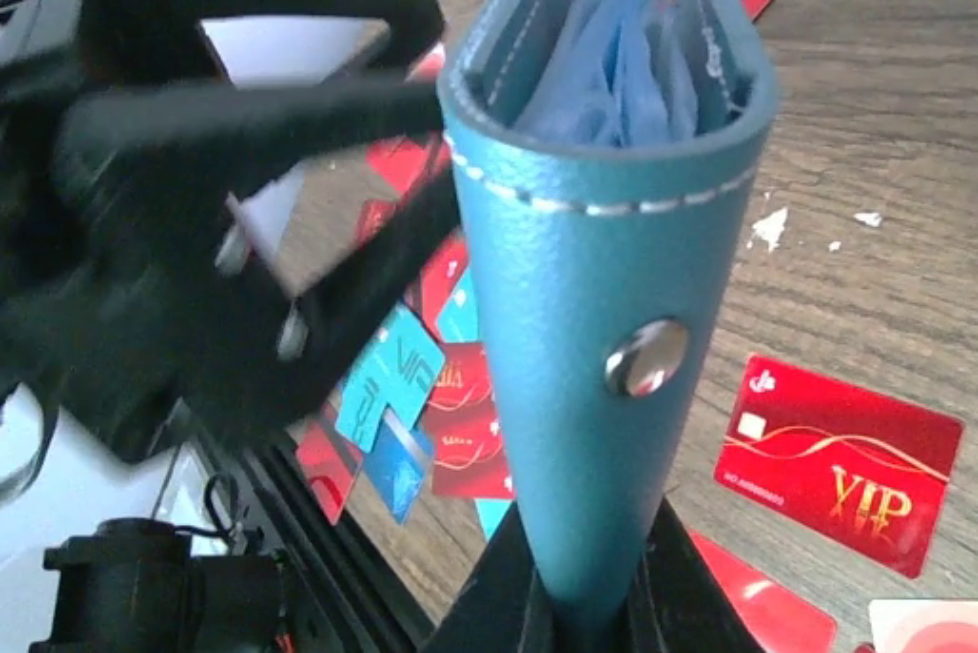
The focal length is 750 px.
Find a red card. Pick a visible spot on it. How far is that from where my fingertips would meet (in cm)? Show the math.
Where the fingertips would meet: pixel (587, 534), depth: about 9.5 cm
Red card: pixel (841, 457), depth: about 26.5 cm
Forward = object depth - fingertip depth = 26.5 - 9.5 = 17.0 cm
Right of the fingertips: about 9.4 cm
Down from the fingertips: about 3.4 cm
Straight-line distance = sqrt(forward^2 + right^2 + down^2) = sqrt(17.0^2 + 9.4^2 + 3.4^2) = 19.7 cm
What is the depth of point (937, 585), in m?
0.234
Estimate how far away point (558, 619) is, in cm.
7.6
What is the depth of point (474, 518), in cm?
39.8
